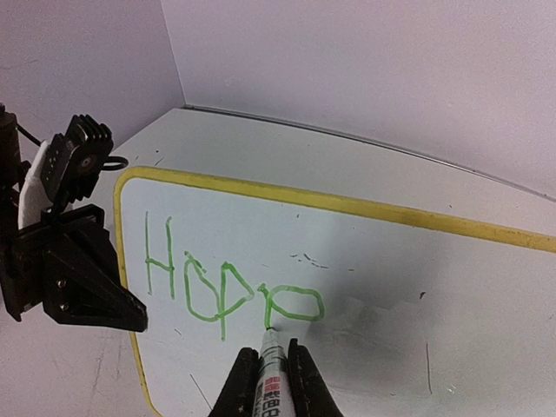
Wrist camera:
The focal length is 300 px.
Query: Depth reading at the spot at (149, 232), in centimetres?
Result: About 15.0 cm from the camera.
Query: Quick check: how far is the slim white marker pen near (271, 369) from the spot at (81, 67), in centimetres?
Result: 64.1 cm
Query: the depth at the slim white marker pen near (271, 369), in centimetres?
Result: Depth: 7.7 cm.
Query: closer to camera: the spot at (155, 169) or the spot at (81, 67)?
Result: That would be the spot at (155, 169).
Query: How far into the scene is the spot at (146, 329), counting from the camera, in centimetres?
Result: That's 17.3 cm.
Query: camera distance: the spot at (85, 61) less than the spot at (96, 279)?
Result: No
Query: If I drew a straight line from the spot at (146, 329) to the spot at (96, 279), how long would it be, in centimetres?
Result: It comes to 4.6 cm.
